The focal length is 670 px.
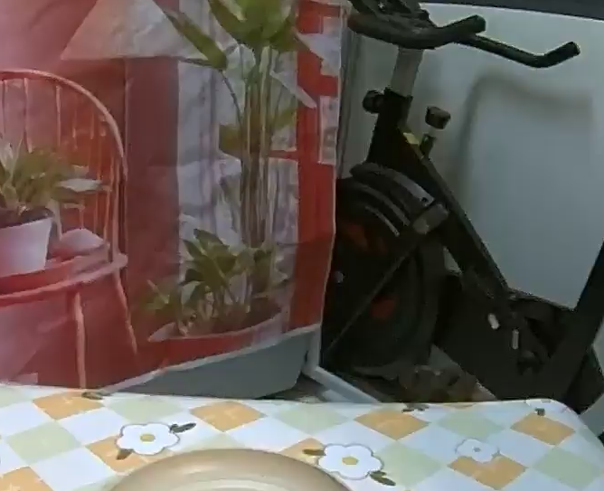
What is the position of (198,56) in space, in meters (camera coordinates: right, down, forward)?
(-0.174, -0.345, 1.181)

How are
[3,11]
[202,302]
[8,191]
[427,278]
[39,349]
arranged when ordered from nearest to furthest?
[3,11] < [8,191] < [39,349] < [202,302] < [427,278]

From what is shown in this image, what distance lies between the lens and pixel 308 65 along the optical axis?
135.2cm

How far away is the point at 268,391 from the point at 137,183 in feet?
1.980

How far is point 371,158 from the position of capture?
1.528 metres

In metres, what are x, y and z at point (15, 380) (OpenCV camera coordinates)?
(-0.488, 0.221, 1.068)

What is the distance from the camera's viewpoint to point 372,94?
1.481 m

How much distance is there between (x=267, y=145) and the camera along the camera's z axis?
52.41 inches

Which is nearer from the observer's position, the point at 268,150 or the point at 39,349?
the point at 39,349

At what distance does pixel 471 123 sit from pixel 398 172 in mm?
297

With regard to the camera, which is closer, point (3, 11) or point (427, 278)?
point (3, 11)

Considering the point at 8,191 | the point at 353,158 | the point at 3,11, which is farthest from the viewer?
the point at 353,158

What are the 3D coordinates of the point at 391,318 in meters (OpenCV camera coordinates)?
(0.205, 0.161, 1.527)

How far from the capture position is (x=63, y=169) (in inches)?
41.45

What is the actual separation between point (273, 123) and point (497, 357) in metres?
0.650

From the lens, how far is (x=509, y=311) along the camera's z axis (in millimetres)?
1121

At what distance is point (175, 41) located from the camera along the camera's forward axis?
3.744 ft

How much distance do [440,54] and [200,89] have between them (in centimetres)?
72.8

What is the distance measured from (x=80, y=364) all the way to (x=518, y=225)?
1.031 meters

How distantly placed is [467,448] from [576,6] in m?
1.262

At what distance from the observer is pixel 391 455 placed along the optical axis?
569 mm

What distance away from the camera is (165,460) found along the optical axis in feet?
1.612

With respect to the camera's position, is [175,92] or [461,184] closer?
[175,92]
